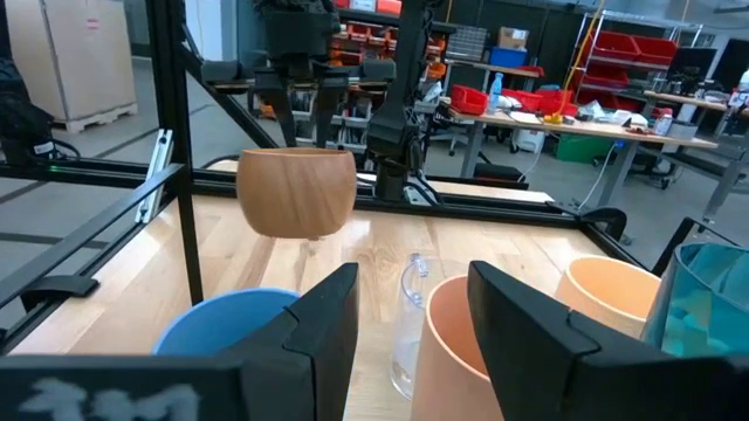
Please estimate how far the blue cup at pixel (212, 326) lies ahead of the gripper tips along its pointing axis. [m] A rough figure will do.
0.06

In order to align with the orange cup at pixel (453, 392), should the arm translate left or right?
right

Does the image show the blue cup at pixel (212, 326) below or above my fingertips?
below

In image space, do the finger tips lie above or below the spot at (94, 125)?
below

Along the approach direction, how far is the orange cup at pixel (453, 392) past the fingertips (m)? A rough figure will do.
0.02

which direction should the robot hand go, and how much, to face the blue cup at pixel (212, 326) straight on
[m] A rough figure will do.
left 0.09 and down 0.07

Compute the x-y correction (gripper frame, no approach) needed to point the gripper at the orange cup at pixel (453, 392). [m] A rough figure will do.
right 0.02 and down 0.06

